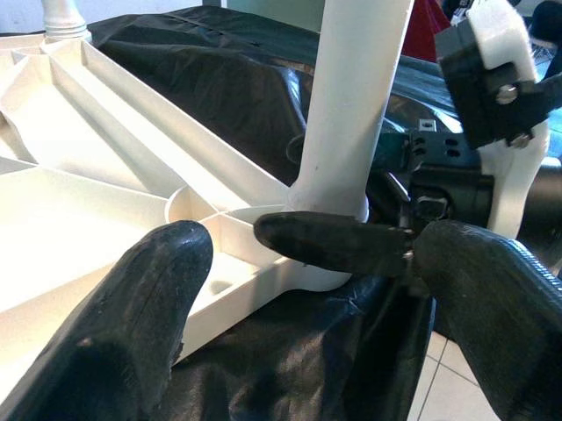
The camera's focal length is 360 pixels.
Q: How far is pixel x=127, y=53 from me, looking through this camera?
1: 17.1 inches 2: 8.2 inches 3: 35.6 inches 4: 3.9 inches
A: 1
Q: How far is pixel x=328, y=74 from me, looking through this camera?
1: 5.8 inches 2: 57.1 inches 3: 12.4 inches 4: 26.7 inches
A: 1
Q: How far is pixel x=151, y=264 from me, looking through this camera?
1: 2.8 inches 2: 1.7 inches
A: 1
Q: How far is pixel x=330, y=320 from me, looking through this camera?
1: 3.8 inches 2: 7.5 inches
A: 2
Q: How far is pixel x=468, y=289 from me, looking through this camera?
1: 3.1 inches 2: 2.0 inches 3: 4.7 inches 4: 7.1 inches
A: 1
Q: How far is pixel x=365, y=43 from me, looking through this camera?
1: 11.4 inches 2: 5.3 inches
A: 2
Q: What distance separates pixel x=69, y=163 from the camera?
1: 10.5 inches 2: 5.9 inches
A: 1
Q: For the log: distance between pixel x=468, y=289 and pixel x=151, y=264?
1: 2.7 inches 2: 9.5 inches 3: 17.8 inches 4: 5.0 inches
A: 1
